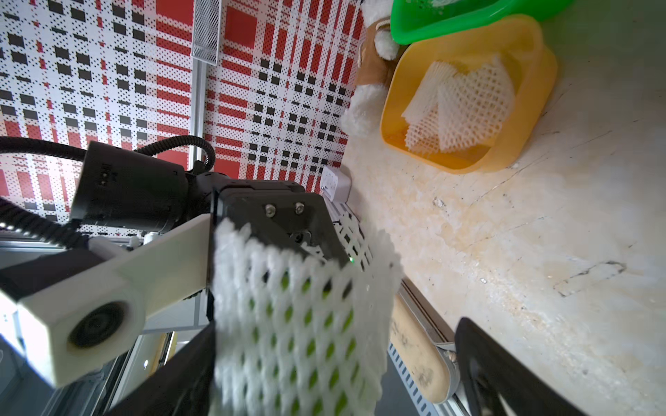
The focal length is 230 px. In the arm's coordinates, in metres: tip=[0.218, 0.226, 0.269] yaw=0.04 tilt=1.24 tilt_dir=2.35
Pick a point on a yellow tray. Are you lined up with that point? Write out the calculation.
Yellow tray: at (512, 38)
Spot straight below the gripper: (600, 310)
Error right in the image: about 0.007 m (measured in the arm's xy plane; from this camera angle, the point appears left of the landing spot)
Error up in the image: about 0.272 m
Image right, in the arm's axes = (cos(yaw), sin(yaw)) = (cos(0.04), sin(0.04)) = (0.999, 0.040)
Image up, in the arm's axes = (-sin(yaw), cos(yaw)) = (-0.040, 0.999)
Move = error right * image right + error up * image up = 0.007 * (0.999, 0.040) + 0.272 * (-0.040, 0.999) = (-0.004, 0.272) m
Target = tip + move = (0.218, 0.226) + (-0.004, 0.272) = (0.214, 0.498) m
Distance to move = sqrt((-0.004)^2 + 0.272^2) = 0.272 m
Lined up (within 0.02 m)? 0.272 >= 0.02, so no
